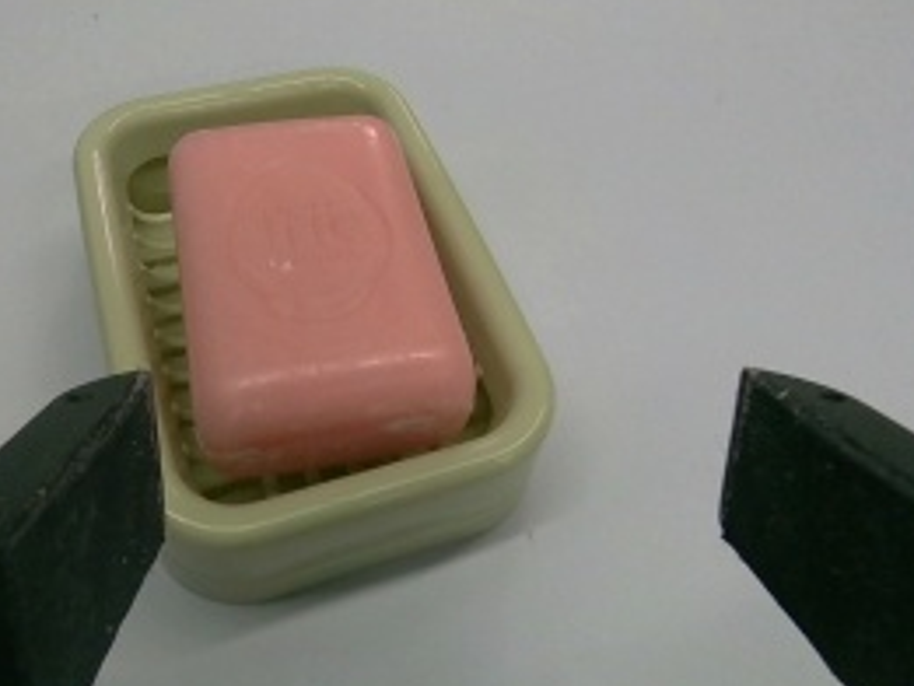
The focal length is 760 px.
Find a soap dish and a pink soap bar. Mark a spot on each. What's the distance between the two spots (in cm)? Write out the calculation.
Soap dish: pixel (267, 537), depth ≈ 13.6 cm
Pink soap bar: pixel (330, 362), depth ≈ 14.3 cm
Gap in the image plane ≈ 3.3 cm
Depth gap = 14.3 - 13.6 = 0.7 cm
Total distance = √(gap in the image plane² + depth gap²) = √(3.3² + 0.7²) = 3.4 cm
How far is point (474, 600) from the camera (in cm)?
16.1
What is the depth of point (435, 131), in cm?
23.7
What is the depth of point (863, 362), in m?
0.20
